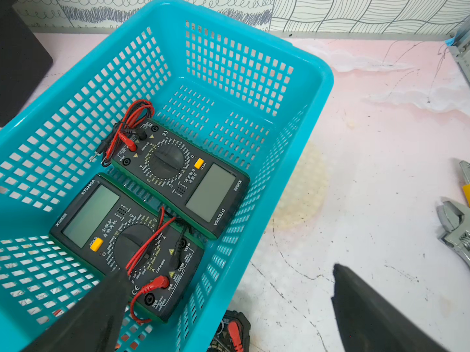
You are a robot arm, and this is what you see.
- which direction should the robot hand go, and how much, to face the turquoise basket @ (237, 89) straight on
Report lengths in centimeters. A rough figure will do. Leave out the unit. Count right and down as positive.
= 1, -2
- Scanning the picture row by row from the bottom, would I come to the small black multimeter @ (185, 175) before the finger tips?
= no
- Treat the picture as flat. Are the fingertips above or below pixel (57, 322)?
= above
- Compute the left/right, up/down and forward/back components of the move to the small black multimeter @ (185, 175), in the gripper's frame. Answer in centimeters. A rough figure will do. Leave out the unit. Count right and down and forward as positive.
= -5, 6, 17
